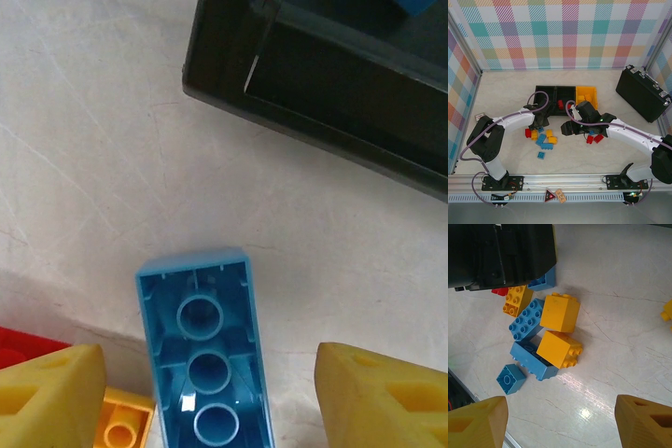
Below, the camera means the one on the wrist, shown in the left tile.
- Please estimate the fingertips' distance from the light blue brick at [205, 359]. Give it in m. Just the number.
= 0.015
